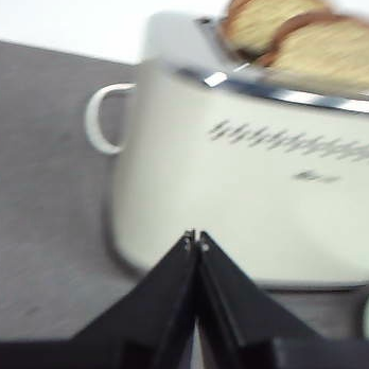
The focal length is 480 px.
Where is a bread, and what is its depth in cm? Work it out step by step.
Pixel: (334, 55)
Edges: (326, 81), (336, 15)
Size in pixels = √((336 − 326)² + (81 − 15)²) = 67 px
Physical size ≈ 4.5 cm
Depth = focal length × physical size ÷ size in pixels = 480 × 4.5 ÷ 67 = 32.2 cm
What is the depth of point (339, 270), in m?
0.41
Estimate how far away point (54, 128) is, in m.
0.57
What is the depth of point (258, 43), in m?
0.38
